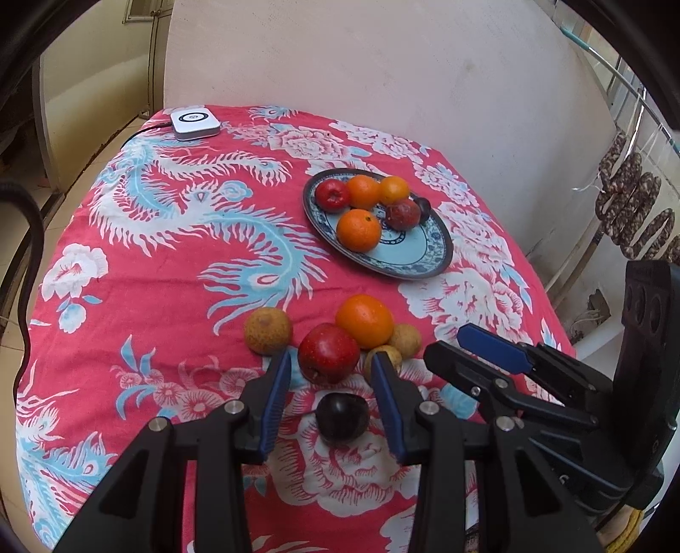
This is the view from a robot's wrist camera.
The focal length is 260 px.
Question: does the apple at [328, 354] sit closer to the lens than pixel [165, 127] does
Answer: yes

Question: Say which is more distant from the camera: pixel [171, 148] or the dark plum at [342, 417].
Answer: pixel [171, 148]

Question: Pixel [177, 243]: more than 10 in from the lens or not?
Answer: no

